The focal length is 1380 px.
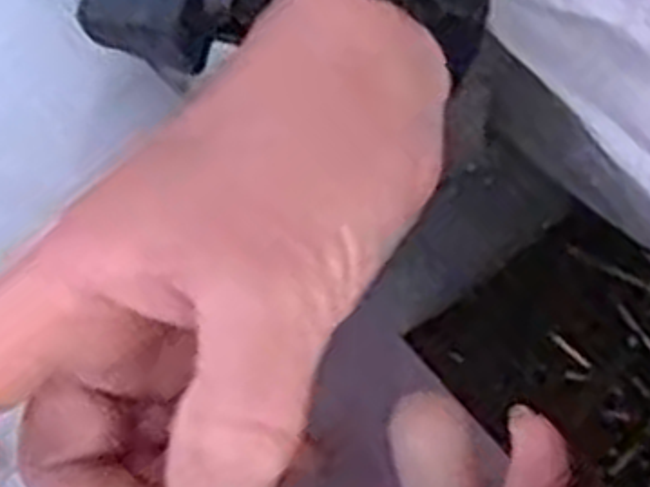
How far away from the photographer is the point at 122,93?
40.3cm

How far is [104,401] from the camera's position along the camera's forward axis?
0.322 m

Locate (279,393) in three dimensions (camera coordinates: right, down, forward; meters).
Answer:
(-0.009, 0.031, 0.284)

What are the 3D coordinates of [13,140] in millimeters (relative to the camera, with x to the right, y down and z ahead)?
(-88, -30, 404)

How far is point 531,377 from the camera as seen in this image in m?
0.660

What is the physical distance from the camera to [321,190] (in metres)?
0.296

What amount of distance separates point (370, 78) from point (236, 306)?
0.060 metres

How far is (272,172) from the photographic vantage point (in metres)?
0.301

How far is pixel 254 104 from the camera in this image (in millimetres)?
310

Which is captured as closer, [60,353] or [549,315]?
[60,353]

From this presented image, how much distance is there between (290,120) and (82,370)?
2.89 inches

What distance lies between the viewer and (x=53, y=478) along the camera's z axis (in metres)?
0.319

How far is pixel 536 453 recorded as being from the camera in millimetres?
303

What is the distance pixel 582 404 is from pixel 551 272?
0.066 metres

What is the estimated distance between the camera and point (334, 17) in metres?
0.316

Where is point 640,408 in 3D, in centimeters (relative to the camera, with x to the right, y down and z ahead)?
(15.1, 7.9, 65.3)

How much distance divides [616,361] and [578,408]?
0.097ft

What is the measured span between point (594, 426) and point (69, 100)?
34.4 centimetres

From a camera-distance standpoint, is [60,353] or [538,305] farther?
[538,305]
